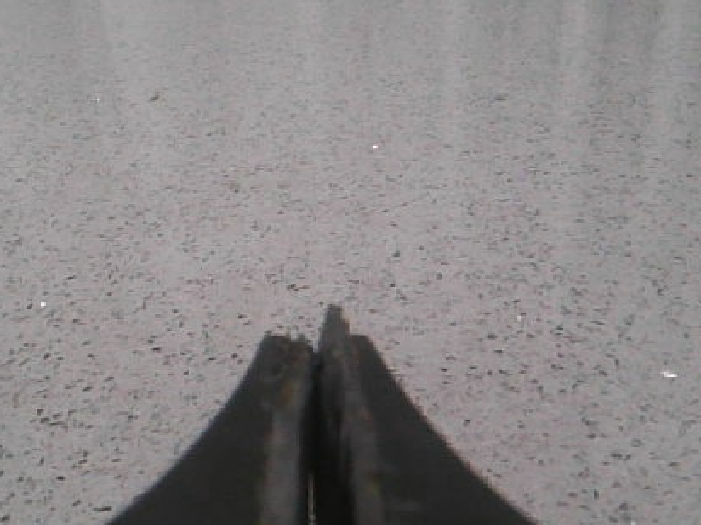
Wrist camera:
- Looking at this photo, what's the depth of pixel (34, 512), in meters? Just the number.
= 0.196
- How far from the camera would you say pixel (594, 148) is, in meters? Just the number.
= 0.364
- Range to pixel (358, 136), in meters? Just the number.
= 0.384
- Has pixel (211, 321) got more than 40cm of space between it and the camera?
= No
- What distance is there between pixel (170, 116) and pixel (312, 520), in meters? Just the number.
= 0.335
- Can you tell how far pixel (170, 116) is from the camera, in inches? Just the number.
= 16.3
